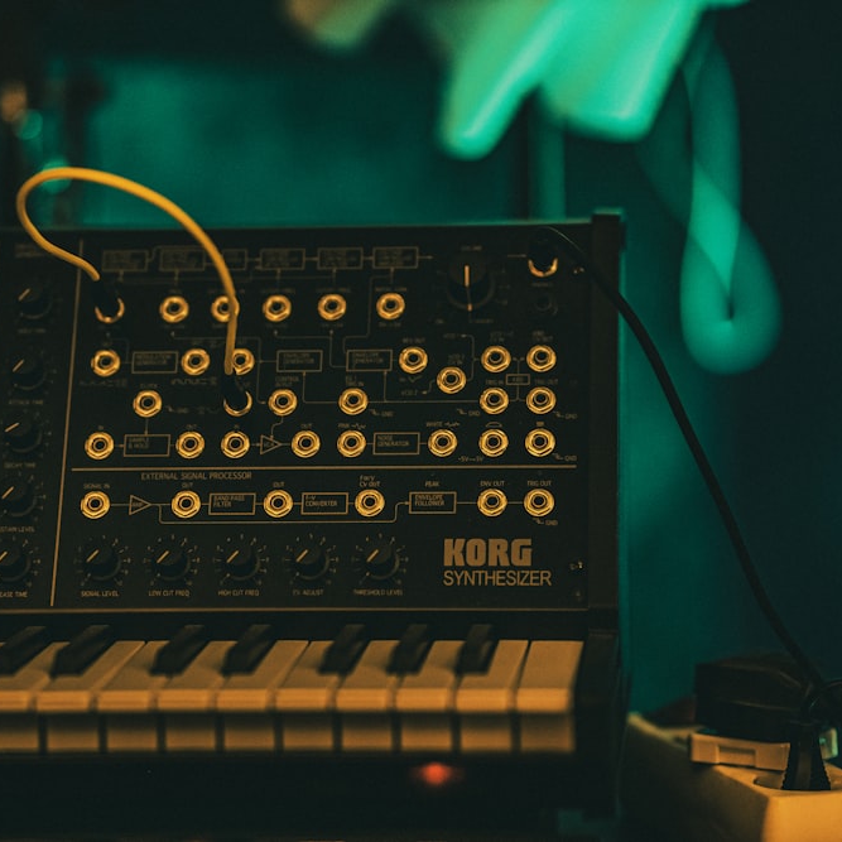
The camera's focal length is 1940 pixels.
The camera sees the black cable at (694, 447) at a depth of 65.0 centimetres.
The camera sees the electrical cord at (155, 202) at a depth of 63.6 centimetres.
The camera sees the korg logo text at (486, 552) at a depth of 63.9 centimetres.
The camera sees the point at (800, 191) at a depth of 83.6 centimetres.
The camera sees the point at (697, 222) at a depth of 84.3 centimetres.
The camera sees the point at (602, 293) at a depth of 67.2 centimetres.
